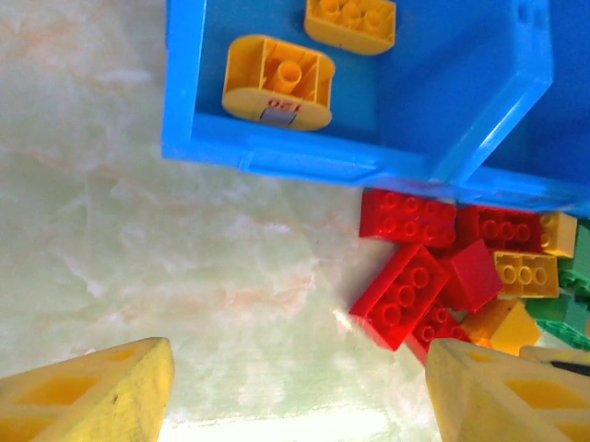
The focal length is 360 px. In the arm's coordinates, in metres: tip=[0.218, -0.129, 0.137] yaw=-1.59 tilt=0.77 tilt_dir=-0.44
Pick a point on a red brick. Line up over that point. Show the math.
Red brick: at (401, 295)
Where the gripper would land: (221, 306)
Gap right in the image ≈ 0.111 m
Gap up in the image ≈ 0.006 m
Image right, in the arm's axes = (cos(yaw), sin(yaw)) = (cos(-1.59), sin(-1.59)) = (-0.019, -1.000)
Image up, in the arm's axes = (-sin(yaw), cos(yaw)) = (1.000, -0.019)
Move = gap right × image right + gap up × image up = 0.111 × (-0.019, -1.000) + 0.006 × (1.000, -0.019) = (0.004, -0.111) m
Target = tip + move = (0.218, -0.129) + (0.004, -0.111) = (0.222, -0.240) m
Length of the move = √(0.004² + (-0.111)²) = 0.111 m
Already lined up (within 0.02 m)? 0.111 ≥ 0.02, so no
